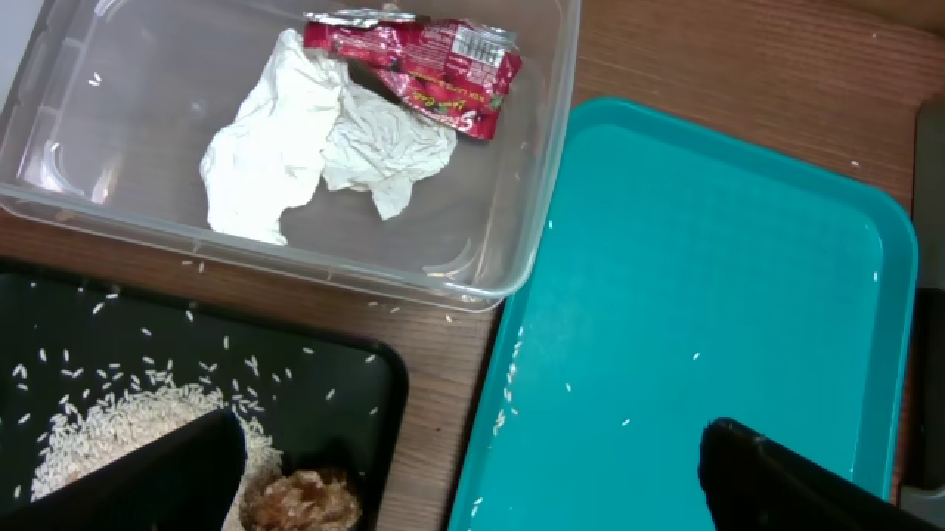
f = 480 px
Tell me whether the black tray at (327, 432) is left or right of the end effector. left
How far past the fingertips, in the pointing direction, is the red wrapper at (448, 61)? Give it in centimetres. about 27.2 cm
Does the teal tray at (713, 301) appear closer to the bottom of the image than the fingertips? no
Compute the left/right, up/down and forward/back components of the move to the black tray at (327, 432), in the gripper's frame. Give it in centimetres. left: 9.2 cm, down: 15.5 cm and forward: 15.4 cm
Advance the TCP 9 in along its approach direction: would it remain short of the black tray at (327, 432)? no
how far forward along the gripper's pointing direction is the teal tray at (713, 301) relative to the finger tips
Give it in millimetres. about 235 mm
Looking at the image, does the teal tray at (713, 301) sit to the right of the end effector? yes
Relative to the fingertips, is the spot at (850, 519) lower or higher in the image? lower
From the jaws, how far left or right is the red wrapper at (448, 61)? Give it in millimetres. left: 17 mm
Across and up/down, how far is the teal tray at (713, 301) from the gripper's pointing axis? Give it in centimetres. right: 17.8 cm and down: 10.6 cm
